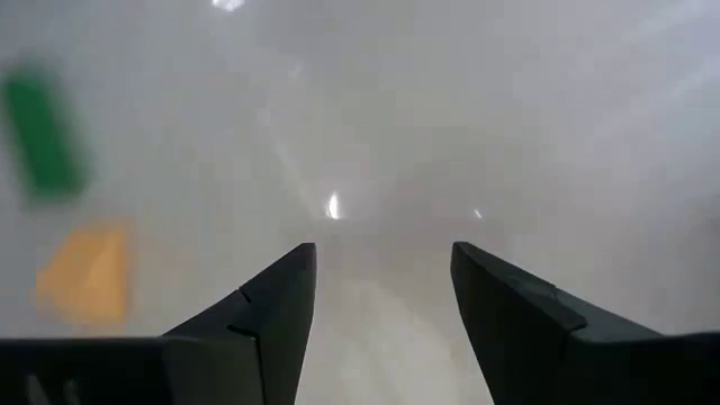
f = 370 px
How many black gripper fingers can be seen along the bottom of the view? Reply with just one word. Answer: Two
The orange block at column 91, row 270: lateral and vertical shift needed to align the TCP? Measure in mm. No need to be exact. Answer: left by 172 and down by 62
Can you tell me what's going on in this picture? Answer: A black two-fingered gripper is open over a shiny, pale grey surface, with a blurry green rectangular object and a blurry orange object off to the left.
